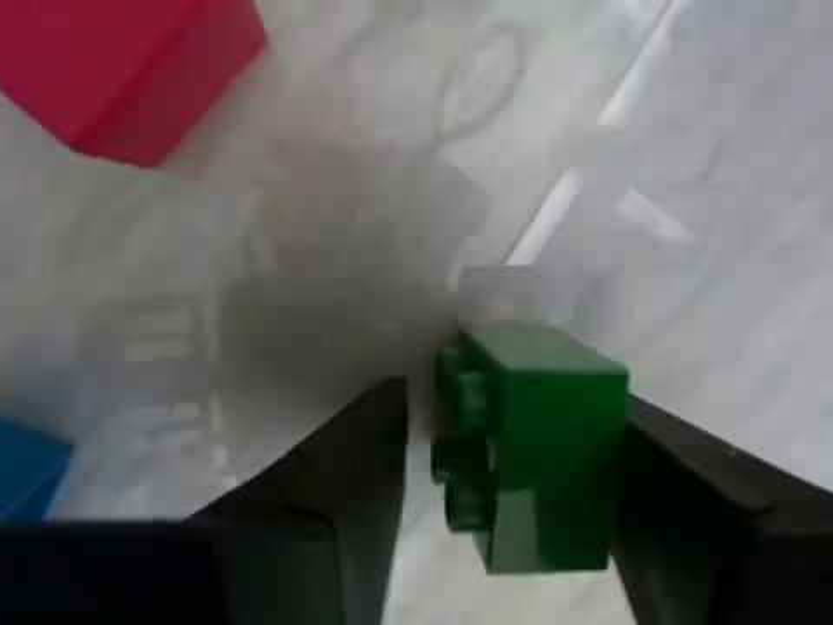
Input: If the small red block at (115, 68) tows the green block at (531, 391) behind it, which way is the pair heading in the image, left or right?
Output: Left
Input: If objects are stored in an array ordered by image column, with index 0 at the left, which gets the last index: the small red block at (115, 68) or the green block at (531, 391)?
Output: The green block
